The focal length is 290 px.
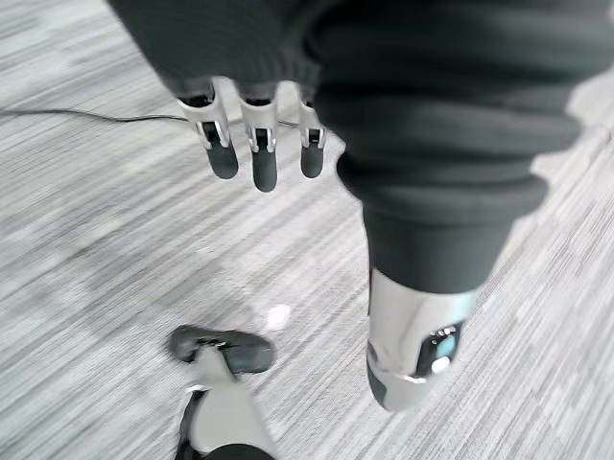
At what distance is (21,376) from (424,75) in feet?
2.34

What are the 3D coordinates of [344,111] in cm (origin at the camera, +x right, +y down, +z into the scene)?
(1.0, -3.8, 8.9)

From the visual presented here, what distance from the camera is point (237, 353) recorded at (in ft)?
1.84

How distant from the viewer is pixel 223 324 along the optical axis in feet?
1.92

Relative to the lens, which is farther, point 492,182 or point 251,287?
point 251,287

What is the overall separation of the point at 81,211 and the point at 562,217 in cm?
126.6

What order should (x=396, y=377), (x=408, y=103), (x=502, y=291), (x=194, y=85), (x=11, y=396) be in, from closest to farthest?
(x=408, y=103) → (x=194, y=85) → (x=396, y=377) → (x=11, y=396) → (x=502, y=291)

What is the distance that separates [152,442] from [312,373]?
31.5 cm

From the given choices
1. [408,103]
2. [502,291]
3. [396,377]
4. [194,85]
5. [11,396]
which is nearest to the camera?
[408,103]

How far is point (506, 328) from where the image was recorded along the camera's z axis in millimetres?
785

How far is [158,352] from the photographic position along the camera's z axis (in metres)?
0.55

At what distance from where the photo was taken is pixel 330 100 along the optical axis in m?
0.09

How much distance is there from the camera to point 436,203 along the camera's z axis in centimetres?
9.6

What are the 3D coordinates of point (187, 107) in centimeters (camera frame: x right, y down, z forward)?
(-6.1, -6.3, 14.2)

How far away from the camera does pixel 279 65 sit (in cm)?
9.5

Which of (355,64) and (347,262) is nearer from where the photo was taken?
(355,64)

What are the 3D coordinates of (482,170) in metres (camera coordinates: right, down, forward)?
(0.052, -0.021, 0.090)

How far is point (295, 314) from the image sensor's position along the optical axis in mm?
628

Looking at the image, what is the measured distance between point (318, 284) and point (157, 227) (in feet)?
1.16

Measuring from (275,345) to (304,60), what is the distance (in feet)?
1.95

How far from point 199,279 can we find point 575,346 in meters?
1.10

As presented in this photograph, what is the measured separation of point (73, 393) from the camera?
500 millimetres

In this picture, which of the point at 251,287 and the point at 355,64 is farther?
the point at 251,287
